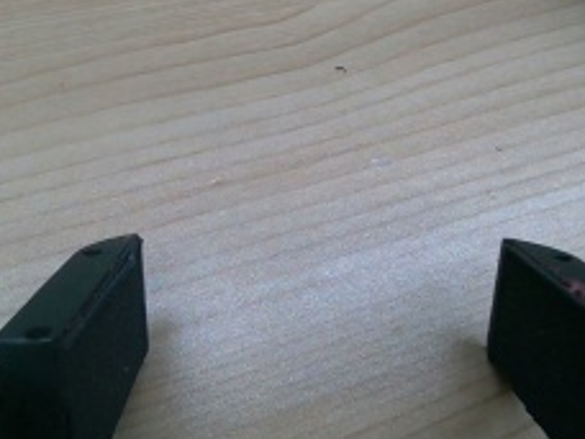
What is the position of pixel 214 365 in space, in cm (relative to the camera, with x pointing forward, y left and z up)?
(10.7, 1.5, -2.8)

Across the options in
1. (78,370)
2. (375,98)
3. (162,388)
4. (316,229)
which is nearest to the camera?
(78,370)

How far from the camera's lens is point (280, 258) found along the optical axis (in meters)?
0.12

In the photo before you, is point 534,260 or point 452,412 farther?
point 452,412

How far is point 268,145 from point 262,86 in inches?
0.76

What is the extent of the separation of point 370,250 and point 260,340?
3.2cm

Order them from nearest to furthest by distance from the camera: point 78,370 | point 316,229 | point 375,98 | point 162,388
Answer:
1. point 78,370
2. point 162,388
3. point 316,229
4. point 375,98

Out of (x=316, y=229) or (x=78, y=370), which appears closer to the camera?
(x=78, y=370)

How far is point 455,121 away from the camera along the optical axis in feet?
0.47

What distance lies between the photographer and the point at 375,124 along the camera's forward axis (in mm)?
141

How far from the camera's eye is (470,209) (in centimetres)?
12.9

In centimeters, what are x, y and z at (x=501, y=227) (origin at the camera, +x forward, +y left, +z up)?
(12.7, -4.7, -0.2)

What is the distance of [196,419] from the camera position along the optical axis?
0.333 feet

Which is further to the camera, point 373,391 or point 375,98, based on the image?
point 375,98

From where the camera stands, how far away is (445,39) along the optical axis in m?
0.16

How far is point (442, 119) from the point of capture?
143mm

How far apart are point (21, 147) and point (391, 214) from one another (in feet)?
0.29

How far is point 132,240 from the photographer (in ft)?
0.30

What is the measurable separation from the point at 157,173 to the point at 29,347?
0.07 meters

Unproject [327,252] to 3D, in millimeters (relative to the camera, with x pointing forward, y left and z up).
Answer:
(121, -7, -7)

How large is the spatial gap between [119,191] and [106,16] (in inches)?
2.34

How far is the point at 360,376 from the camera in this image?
10.8 cm
